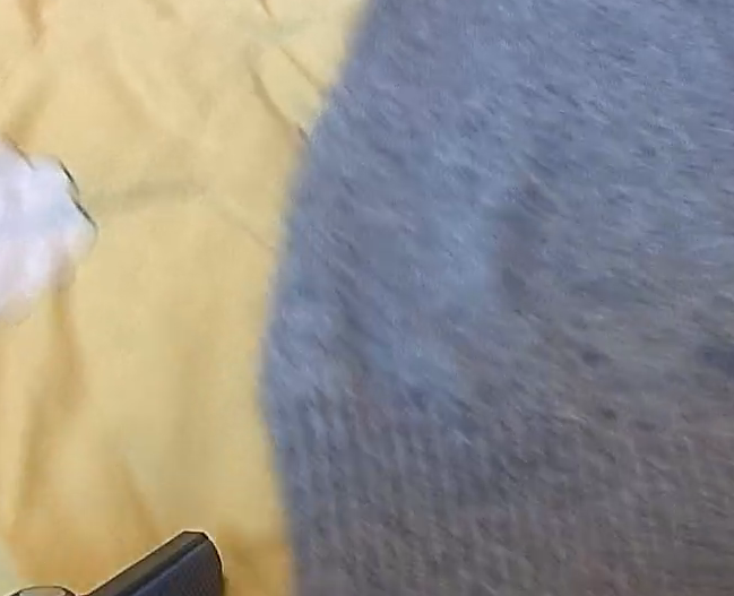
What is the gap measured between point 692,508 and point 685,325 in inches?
2.07

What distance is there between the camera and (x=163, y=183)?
21.7 centimetres

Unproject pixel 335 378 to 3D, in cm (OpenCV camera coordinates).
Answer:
(-0.7, 1.7, 17.8)

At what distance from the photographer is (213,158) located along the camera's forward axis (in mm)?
225

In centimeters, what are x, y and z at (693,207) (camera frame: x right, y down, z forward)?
(9.3, -2.7, 22.9)

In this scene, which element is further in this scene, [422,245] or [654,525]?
[422,245]

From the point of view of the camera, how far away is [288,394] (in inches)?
6.87

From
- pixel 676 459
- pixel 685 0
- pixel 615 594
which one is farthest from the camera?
pixel 685 0

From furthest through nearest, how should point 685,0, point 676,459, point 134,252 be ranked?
point 685,0 > point 134,252 > point 676,459

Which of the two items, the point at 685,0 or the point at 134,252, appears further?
the point at 685,0

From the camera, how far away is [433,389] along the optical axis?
0.18 m

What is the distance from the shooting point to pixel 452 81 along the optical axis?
0.844 feet

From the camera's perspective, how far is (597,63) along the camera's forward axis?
278 millimetres

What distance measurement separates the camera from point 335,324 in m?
0.19

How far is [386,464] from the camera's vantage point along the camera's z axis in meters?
0.16

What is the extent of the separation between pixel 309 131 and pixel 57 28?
4.14 inches

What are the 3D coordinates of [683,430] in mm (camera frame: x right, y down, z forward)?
(69, 29, 175)

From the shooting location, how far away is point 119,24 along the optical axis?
0.879 feet

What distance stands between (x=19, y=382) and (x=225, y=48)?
0.448 feet

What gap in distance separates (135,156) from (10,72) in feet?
0.21

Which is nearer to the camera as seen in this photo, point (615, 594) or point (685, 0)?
point (615, 594)

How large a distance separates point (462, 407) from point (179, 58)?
0.498 feet

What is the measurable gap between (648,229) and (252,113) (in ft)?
0.38
